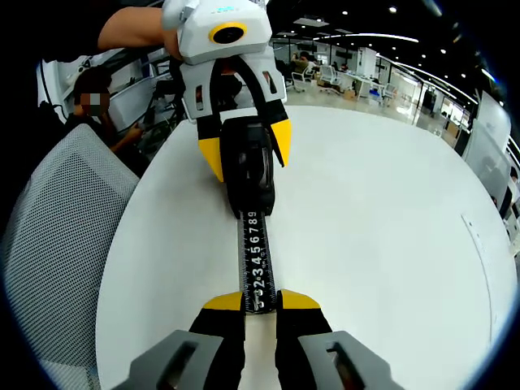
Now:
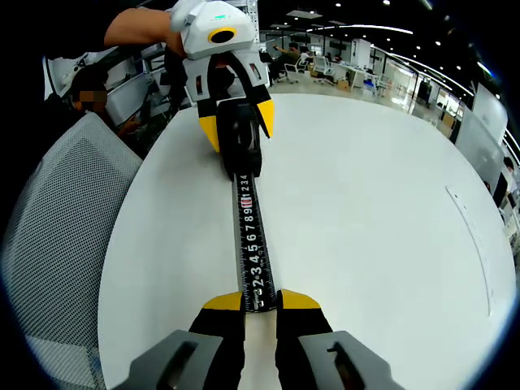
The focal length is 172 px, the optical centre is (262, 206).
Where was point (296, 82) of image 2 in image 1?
[303, 91]
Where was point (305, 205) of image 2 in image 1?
[322, 250]
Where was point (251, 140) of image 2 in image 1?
[263, 173]
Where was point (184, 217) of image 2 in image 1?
[183, 257]
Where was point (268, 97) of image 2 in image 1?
[284, 117]
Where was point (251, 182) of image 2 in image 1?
[260, 220]
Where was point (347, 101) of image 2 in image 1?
[356, 114]
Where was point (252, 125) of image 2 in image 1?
[264, 153]
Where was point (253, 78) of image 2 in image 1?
[267, 90]
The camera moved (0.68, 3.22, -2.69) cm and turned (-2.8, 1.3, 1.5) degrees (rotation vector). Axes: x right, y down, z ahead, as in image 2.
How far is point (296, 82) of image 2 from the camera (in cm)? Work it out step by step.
Same point in image 1: (303, 91)
Lens distortion: too large to triangulate
Depth ≈ 308.0 cm
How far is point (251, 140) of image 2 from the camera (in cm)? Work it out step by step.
Same point in image 1: (263, 173)
Lens distortion: small
Without the rotation = (263, 173) rotated by (2.8, -1.3, -1.5) degrees = (258, 164)
Disparity in y = 164 - 140 = 24 px
Pixels from centre = 164 - 206 = -42 px
Depth = (focal length * move down - pixels from centre * move ahead) / disparity = (172 * 3.22 - (-42) * (-2.69)) / 24 = (553.84 - 112.98) / 24 = 440.86 / 24 = 18.4 cm
